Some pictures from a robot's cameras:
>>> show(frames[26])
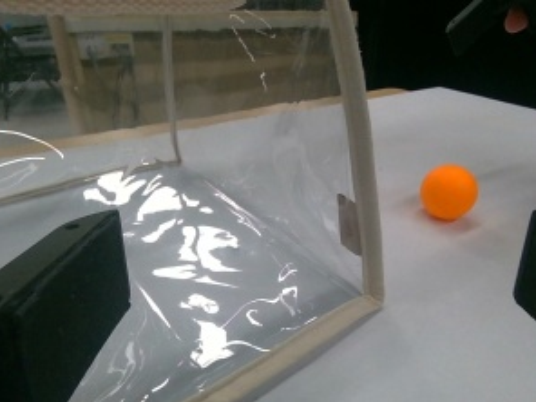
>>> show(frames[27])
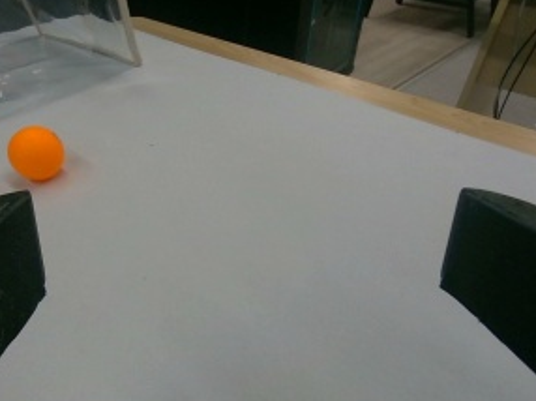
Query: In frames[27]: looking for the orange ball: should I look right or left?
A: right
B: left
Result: B
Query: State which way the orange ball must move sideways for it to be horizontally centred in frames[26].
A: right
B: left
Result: B
